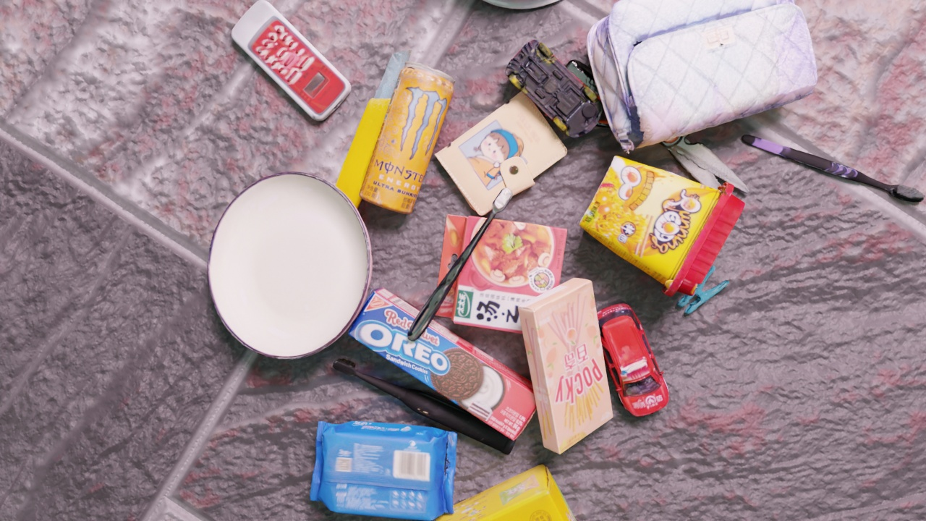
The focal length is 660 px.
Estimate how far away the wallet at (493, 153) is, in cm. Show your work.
Edges: (458, 188), (548, 122)
Real size ≈ 11.7 cm
Size in pixels = √((548 - 458)² + (188 - 122)²) = 112 px
Distance from the camera = focal length · real size / size in pixels = 660 · 11.7 / 112 = 68.9 cm
